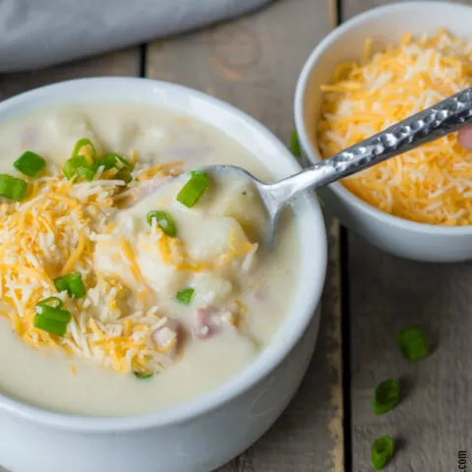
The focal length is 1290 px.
(1) Estimate the true distance between the chopped green onion located at [385, 396] and the diced ham located at [212, 322]. I need it in centimeters.
Solution: 8.5cm
(2) Does the diced ham located at [212, 322] fall at a range of less than 60cm from the camera? Write 1 for yes and 0 for no.
Solution: 1
(3) Estimate how far the point at [30, 54] lies from the green onion slice located at [117, 165] in the physical scene. I need it in centimeters.
Solution: 11.2cm
(4) The point at [67, 44] or the chopped green onion located at [385, 396]: which one is farther away from the camera?
Solution: the point at [67, 44]
